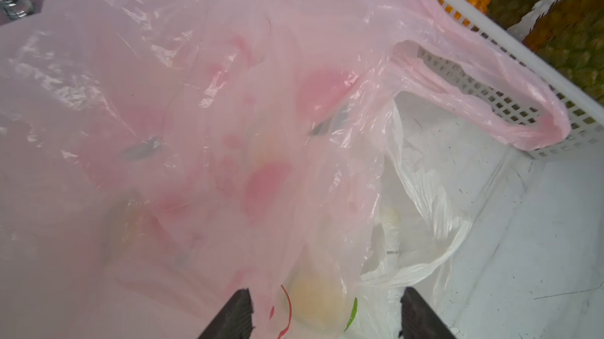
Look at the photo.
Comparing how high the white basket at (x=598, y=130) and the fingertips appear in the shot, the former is higher.
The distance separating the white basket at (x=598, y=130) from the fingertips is 30 cm.
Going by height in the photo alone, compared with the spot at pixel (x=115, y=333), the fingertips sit higher.
